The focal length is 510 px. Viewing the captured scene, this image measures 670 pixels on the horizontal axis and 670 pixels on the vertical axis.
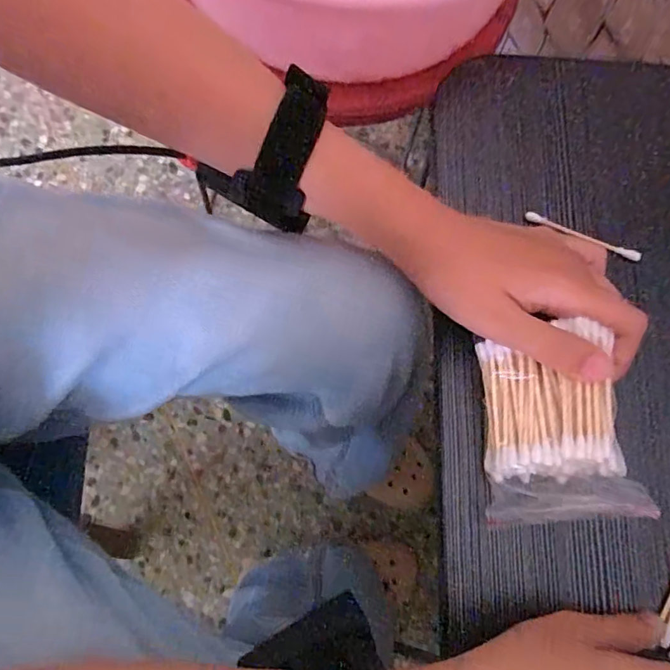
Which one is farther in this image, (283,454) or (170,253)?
(283,454)

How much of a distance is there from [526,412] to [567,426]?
19mm

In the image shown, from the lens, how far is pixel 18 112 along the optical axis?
88.6cm

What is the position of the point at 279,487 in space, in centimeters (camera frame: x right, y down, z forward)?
(-8.1, 22.2, 70.7)

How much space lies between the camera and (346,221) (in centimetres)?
26.8

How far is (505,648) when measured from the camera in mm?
195

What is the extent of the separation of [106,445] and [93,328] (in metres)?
0.459

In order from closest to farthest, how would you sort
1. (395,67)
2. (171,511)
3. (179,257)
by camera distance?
(179,257) < (395,67) < (171,511)

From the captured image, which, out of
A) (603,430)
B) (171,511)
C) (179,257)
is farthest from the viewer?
(171,511)

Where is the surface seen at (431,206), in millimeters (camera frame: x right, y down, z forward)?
(48, -62, 263)

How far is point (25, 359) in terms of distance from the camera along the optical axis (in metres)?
0.305

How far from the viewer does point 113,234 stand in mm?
321

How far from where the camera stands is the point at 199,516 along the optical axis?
676 millimetres

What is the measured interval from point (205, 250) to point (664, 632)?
0.316 metres

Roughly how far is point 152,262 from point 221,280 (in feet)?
0.157

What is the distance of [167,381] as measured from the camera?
0.299 metres

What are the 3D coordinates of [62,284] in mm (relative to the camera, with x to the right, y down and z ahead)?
(-165, -29, 310)

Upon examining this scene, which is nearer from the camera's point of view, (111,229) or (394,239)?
(394,239)

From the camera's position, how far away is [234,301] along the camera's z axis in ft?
0.951

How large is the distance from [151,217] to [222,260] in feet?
0.201

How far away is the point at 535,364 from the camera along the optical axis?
0.245 metres

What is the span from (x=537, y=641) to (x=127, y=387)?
0.841 feet

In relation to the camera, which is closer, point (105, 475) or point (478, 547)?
point (478, 547)
